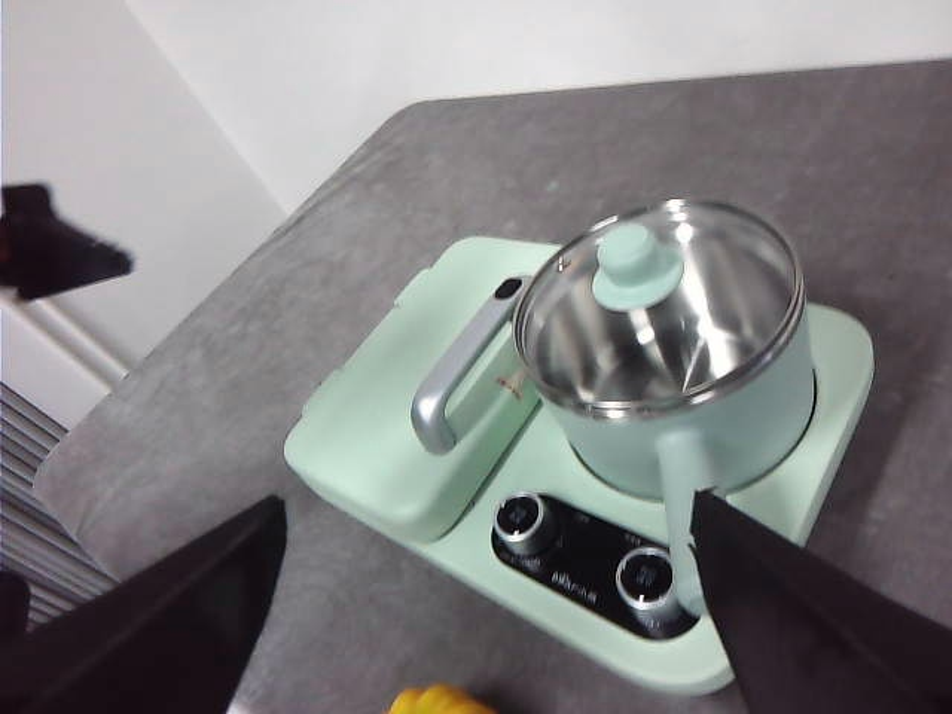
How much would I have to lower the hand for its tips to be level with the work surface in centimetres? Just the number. 30.0
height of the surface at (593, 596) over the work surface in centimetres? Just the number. 5.6
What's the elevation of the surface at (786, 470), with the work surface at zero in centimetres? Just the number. 5.5
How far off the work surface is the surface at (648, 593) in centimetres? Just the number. 7.2
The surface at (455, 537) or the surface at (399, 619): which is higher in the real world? surface at (455, 537)
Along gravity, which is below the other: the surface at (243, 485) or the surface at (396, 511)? surface at (243, 485)
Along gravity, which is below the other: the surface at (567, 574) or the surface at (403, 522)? surface at (567, 574)
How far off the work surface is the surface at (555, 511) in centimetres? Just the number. 5.7
